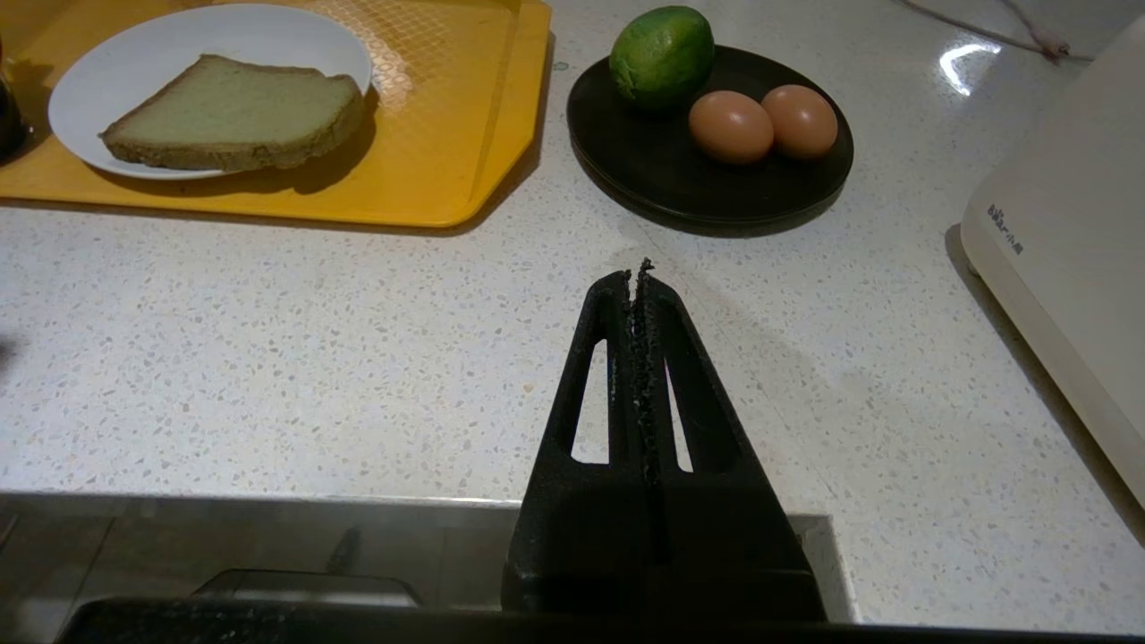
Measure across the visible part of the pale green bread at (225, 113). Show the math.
True size ≈ 14.2 cm
Edges: (135, 107), (360, 124)
Size in the image = √((360 - 135)² + (124 - 107)²) = 226 px
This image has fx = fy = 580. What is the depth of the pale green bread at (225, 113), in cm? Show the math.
Depth = focal length × true size / size in the image = 580 × 14.2 / 226 = 36.4 cm
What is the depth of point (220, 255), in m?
0.337
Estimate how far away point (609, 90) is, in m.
0.422
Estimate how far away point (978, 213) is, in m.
0.340
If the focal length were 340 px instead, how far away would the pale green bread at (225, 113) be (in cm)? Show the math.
Depth = focal length × true size / size in the image = 340 × 14.2 / 226 = 21.4 cm
